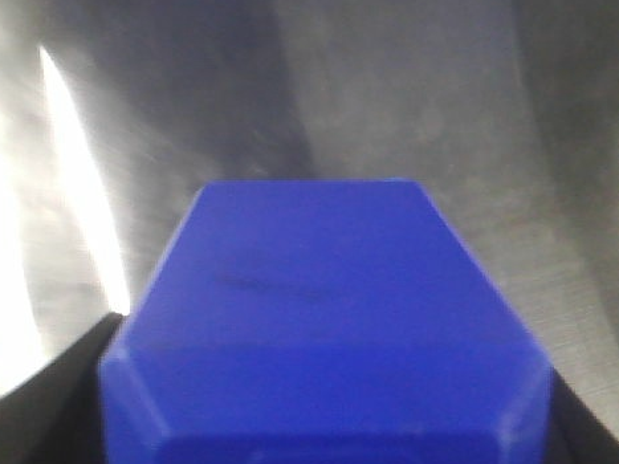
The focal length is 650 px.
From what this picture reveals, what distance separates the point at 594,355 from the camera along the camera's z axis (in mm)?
265

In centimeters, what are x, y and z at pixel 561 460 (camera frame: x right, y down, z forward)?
(3.1, 2.8, 8.1)

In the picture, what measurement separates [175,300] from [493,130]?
225 millimetres

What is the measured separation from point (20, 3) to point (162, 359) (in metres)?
0.249

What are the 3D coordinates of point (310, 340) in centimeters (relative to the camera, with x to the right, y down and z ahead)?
(0.0, 1.2, 7.3)

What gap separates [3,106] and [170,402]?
0.775ft

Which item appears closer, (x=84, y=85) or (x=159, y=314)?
(x=159, y=314)

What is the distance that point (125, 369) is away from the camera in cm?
6.9

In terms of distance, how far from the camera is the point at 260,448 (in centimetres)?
6.4

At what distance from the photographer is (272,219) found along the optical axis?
109 millimetres

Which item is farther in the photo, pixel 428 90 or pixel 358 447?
pixel 428 90

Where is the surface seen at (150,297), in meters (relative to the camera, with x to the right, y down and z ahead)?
(-0.020, 0.008, 0.083)

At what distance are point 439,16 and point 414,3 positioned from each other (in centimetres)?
1.2

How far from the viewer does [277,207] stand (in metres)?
0.115

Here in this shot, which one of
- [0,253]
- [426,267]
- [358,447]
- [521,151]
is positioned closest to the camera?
[358,447]

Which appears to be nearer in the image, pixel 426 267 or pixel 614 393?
pixel 426 267

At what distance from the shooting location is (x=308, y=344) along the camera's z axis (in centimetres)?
7.3

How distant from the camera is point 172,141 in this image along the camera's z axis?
0.878 ft

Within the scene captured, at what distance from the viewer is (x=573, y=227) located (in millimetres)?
274

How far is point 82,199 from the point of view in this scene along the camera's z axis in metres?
0.262

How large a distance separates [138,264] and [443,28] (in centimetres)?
16.3

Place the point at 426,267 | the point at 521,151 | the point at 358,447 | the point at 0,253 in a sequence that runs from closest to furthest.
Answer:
the point at 358,447, the point at 426,267, the point at 0,253, the point at 521,151

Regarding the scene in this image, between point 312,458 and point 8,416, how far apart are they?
0.134ft
